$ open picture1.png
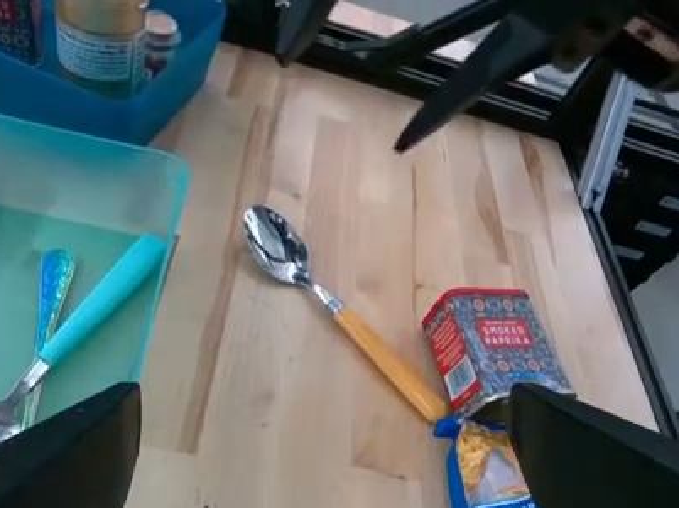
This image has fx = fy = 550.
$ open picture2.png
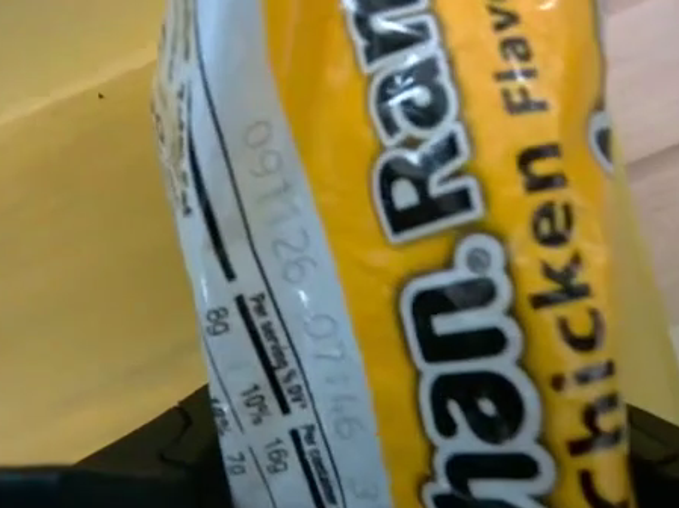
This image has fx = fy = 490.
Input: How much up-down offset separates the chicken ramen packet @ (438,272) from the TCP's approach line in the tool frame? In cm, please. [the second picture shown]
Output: Up 4.0 cm
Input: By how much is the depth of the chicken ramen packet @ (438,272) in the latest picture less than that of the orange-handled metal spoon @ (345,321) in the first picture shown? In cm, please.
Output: 31.7 cm
